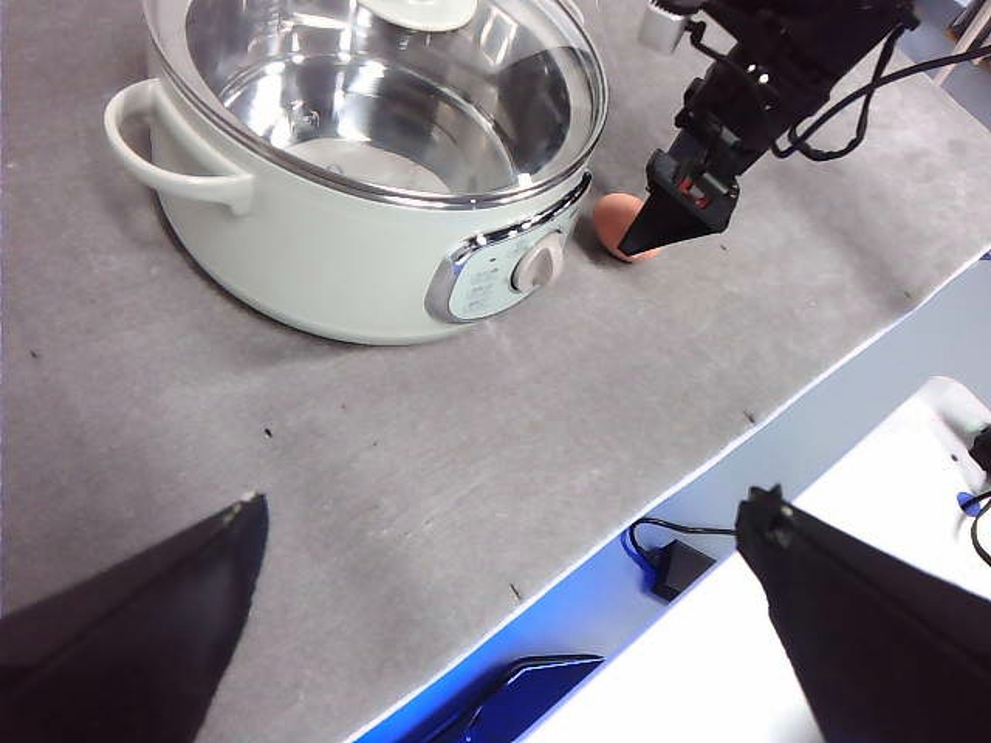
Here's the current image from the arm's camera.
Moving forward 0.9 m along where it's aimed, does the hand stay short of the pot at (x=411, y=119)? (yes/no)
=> no
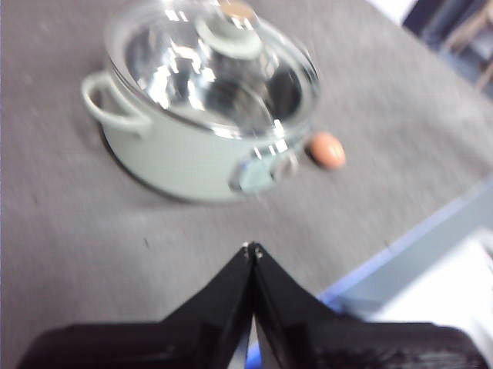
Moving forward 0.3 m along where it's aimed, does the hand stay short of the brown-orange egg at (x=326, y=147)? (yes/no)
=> yes
